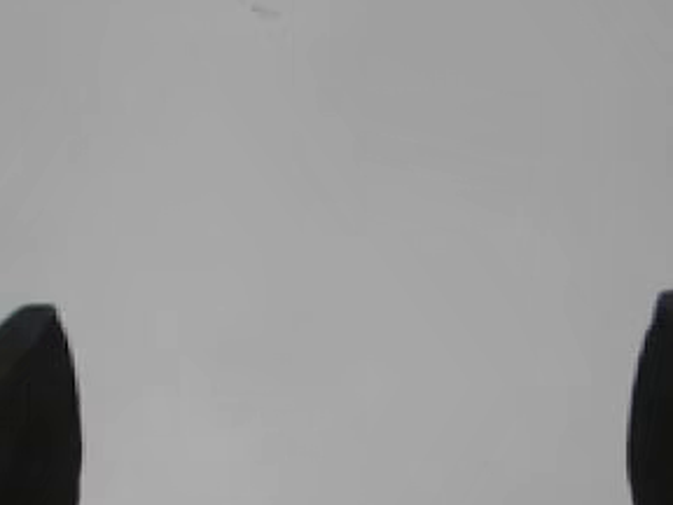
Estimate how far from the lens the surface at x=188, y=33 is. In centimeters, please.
roughly 46.5 centimeters
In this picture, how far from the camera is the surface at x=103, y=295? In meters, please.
roughly 0.393 meters
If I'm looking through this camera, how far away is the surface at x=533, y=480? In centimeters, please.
roughly 34.9 centimeters
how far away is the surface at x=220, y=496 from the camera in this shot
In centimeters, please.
roughly 35.1 centimeters
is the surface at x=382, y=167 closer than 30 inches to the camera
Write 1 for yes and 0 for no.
1
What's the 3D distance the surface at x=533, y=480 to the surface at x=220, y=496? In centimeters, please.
roughly 9.4 centimeters
